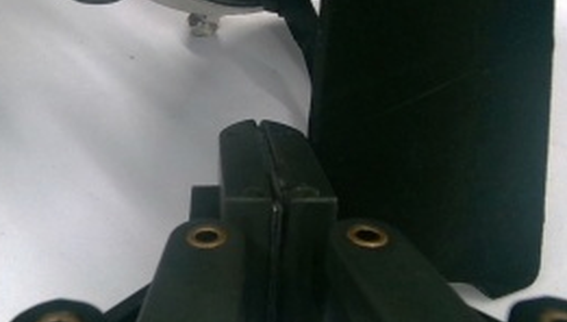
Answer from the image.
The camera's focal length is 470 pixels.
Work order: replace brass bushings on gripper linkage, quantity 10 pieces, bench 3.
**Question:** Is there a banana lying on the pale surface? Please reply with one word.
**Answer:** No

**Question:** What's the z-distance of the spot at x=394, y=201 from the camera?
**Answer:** About 9.5cm

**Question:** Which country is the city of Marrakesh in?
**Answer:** Morocco

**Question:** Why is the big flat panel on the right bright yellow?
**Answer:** The big flat panel on the right is black, not yellow.

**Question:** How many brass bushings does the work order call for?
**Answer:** 10 pieces

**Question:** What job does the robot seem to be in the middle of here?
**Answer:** Unclear; the gripper seems to hold nothing

